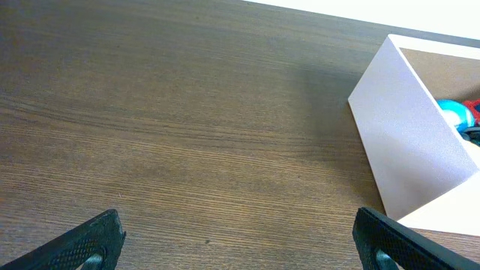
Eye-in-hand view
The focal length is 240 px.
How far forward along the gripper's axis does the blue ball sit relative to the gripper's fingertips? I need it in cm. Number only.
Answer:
18.7
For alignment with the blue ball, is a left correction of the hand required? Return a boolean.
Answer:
False
